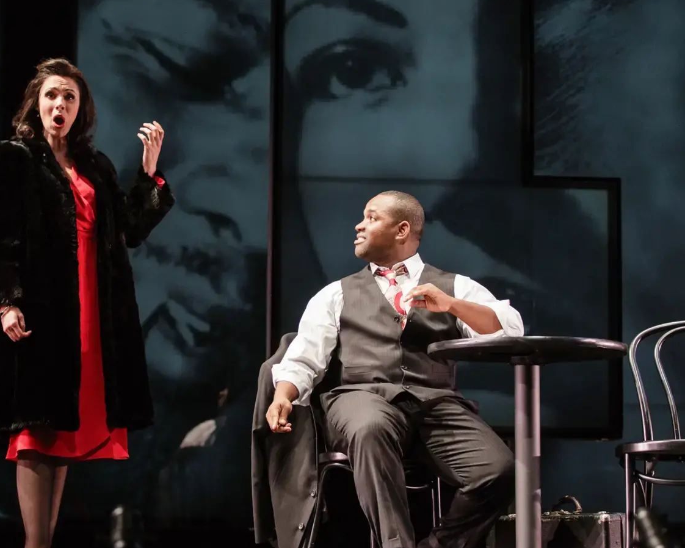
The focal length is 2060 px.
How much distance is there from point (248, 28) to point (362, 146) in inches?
27.3

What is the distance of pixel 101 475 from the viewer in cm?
820

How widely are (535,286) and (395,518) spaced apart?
309cm

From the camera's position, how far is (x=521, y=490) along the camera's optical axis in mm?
5478

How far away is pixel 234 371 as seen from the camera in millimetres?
8387

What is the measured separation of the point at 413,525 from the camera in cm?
755

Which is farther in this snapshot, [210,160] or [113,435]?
[210,160]

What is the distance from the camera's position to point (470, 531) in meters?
6.06

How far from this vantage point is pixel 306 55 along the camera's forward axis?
8.76 metres

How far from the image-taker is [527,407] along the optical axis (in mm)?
5549

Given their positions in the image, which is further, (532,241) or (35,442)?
(532,241)

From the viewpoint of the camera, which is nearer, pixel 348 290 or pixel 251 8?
pixel 348 290

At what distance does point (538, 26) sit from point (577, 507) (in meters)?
2.79

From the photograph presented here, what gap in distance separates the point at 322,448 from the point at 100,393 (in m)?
0.76

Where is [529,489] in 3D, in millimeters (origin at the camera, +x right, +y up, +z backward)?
(497, -575, -5470)

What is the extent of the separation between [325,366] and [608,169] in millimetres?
2422

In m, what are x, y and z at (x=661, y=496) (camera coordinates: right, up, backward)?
(1.32, -0.92, -8.47)

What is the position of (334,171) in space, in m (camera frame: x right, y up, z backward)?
(-0.03, 0.43, -8.67)

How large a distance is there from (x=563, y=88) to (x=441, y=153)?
60 centimetres

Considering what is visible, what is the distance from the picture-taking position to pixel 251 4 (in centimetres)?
874

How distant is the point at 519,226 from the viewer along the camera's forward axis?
8.71m
